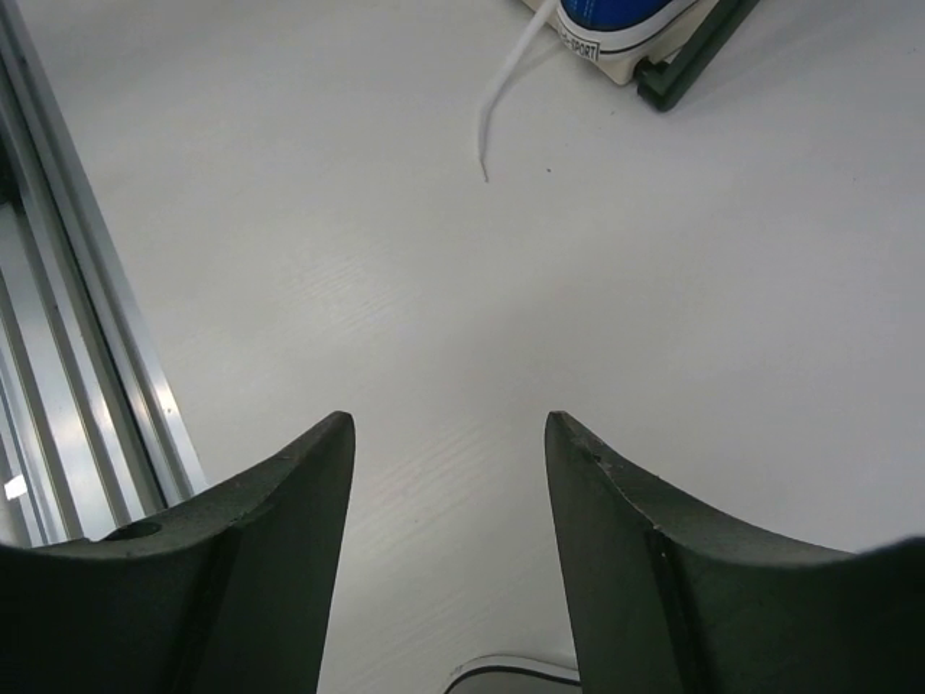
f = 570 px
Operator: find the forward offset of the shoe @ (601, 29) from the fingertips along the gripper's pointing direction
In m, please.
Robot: 0.298 m
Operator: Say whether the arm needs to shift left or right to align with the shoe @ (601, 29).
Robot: Right
